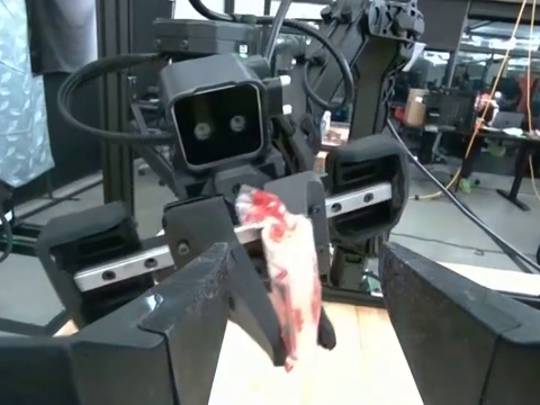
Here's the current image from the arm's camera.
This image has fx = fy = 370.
What distance is there between point (359, 38) and the stick at (288, 270), in cm? Just the number.
30.9
What distance is there between point (451, 99) and point (419, 342), in cm? Just the number.
399.4
What distance is there between point (54, 137) and point (324, 63), in cm? Just the number.
320.5
What distance is there between point (502, 195) and point (212, 286), in cm? Just the number.
478.7
Looking at this photo, what's the depth of the stick at (288, 270), in cm? Just the number.
14.2
From where the camera is, is point (54, 137) the more distant one compared to point (419, 342)? Return a boolean.
true
What depth would a depth sensor at the camera report for point (451, 99), in cm? Just the number.
351.7
Given 200 cm, is point (502, 195) nearer the camera than that? Return a boolean.
false
